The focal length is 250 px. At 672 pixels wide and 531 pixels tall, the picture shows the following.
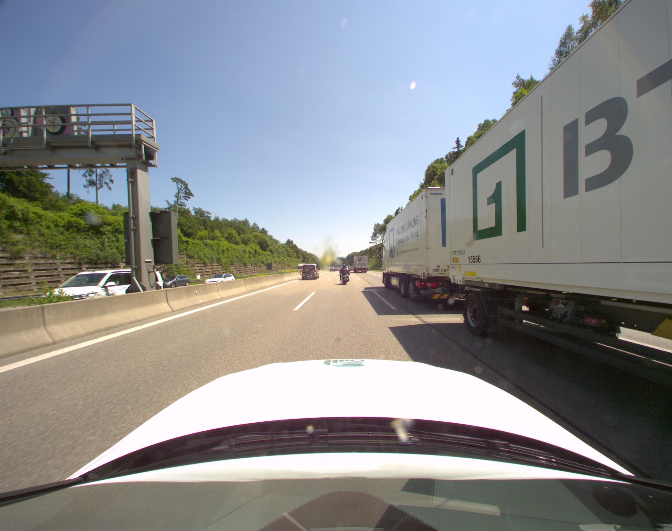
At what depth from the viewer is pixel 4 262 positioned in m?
21.9

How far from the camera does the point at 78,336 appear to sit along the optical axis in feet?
18.4

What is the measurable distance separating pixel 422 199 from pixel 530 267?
5340 mm

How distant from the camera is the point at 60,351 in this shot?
4744mm

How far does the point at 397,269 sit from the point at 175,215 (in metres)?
9.93

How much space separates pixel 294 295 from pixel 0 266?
28161 mm

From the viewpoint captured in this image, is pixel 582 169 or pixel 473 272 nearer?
pixel 582 169

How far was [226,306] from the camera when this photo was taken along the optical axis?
393 inches

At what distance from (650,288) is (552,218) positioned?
1303 millimetres

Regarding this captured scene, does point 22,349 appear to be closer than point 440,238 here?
Yes

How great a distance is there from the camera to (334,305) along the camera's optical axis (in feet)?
32.2

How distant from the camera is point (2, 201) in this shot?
22.7 metres

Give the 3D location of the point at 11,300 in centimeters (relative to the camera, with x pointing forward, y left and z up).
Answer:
(1883, 2467, -269)

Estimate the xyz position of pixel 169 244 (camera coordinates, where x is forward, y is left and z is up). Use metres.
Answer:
(9.47, 6.44, 0.74)

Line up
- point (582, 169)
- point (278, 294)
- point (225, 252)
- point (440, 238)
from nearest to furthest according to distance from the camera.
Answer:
point (582, 169)
point (440, 238)
point (278, 294)
point (225, 252)

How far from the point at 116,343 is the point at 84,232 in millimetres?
36101

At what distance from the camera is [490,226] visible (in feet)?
15.4

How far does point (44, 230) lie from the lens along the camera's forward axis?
25393mm

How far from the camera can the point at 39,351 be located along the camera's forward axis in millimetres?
4727

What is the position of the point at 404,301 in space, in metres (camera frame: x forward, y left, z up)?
(10.41, -2.66, -1.53)

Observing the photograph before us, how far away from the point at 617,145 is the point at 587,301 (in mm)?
2023

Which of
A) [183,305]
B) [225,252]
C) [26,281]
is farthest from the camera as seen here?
[225,252]

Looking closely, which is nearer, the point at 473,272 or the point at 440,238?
the point at 473,272
